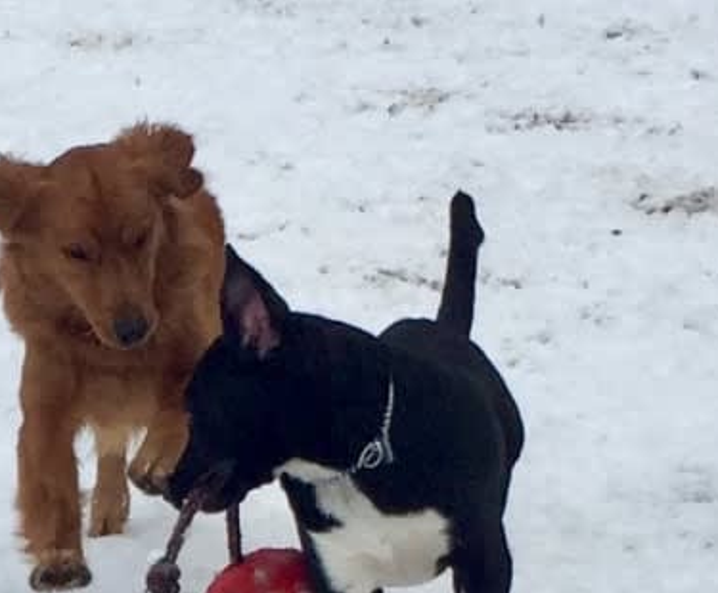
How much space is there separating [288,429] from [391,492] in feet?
0.91

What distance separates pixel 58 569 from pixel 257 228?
3584 millimetres

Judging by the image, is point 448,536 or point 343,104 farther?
point 343,104

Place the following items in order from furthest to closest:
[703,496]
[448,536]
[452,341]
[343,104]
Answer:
[343,104] → [703,496] → [452,341] → [448,536]

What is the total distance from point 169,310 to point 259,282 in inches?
51.6

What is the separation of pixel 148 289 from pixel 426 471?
46.8 inches

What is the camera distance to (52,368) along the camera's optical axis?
5217mm

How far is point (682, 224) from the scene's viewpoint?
341 inches

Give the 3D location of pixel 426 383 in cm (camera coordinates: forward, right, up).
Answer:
(426, 15, -19)

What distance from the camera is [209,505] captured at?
4.15 meters

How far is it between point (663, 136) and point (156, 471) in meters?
5.07

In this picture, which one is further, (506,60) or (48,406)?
(506,60)

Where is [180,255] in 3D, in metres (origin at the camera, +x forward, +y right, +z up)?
(5.26, -0.49, 0.11)

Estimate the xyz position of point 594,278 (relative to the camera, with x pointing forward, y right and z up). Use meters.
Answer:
(8.15, 0.99, 0.08)

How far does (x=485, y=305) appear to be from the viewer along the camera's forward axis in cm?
792

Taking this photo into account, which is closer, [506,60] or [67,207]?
[67,207]

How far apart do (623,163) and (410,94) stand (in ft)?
5.04

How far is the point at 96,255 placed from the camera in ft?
16.4

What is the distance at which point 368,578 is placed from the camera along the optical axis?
4.24 metres

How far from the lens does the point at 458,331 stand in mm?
5190

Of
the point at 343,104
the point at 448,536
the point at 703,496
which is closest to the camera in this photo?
the point at 448,536

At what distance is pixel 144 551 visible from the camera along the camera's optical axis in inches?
232

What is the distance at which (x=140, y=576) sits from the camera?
5.67 metres
